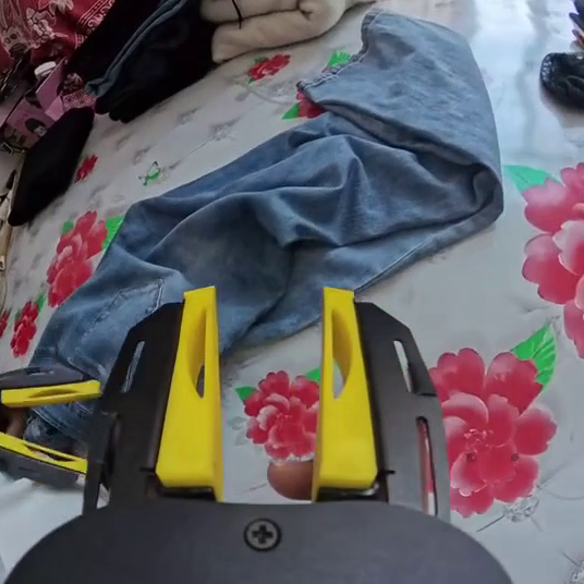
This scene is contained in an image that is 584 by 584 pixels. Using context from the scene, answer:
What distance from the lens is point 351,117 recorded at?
34.4cm

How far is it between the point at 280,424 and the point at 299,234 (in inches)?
7.18

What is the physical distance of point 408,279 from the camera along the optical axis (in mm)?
276

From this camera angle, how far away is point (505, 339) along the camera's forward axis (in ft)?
0.755

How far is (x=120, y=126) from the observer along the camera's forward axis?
0.611m

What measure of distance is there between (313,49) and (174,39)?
27.2 cm

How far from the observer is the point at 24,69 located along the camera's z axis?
603mm

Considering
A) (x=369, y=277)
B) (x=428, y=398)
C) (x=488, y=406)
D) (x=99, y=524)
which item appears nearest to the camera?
(x=99, y=524)

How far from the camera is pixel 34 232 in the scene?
0.627 m

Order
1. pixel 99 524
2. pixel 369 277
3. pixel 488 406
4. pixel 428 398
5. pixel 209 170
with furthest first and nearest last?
1. pixel 209 170
2. pixel 369 277
3. pixel 488 406
4. pixel 428 398
5. pixel 99 524

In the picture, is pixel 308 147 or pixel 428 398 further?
pixel 308 147

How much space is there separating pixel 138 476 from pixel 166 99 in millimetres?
742

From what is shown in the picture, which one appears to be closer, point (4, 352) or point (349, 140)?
point (349, 140)

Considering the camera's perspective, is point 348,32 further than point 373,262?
Yes

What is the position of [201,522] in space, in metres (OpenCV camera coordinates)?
(-0.015, 0.041, 0.043)

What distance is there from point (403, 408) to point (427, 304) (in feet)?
0.694

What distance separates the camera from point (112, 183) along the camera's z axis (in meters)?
0.528

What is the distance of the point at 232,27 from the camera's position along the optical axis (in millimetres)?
474

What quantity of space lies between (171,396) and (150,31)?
670mm

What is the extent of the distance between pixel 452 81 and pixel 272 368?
1.325 feet

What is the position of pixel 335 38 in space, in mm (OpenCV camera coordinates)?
(94, -450, 442)

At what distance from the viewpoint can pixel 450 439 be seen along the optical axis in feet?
0.737

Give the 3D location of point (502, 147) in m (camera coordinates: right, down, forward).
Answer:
(0.241, -0.159, 0.282)
